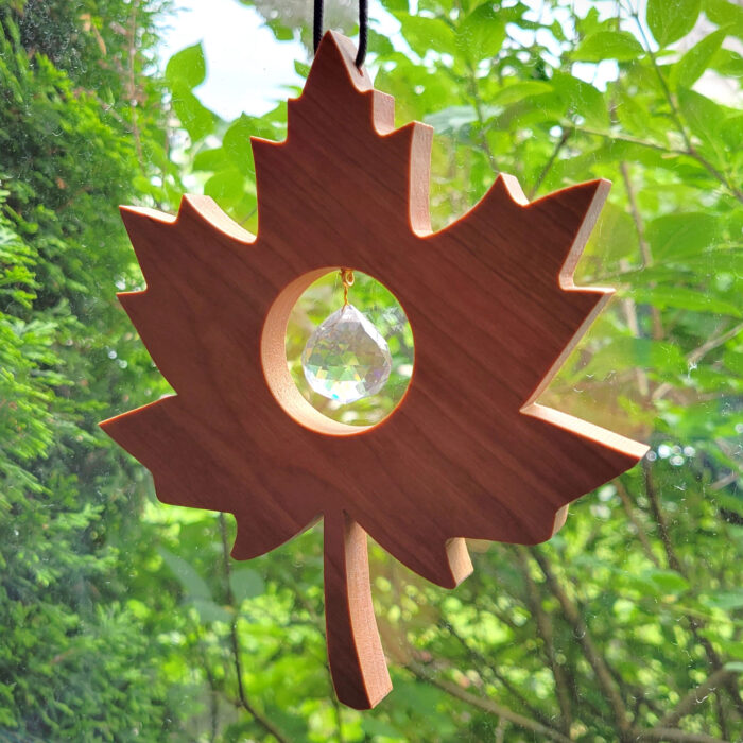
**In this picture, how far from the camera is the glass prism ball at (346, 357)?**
11.9 in

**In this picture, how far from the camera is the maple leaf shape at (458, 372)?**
11.3 in

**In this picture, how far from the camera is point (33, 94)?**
17.6 in

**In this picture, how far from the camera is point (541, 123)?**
14.3 in

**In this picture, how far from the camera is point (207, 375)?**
12.3 in

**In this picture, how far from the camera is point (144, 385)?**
17.7 in

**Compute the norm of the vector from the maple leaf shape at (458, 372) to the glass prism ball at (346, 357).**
1.2 in

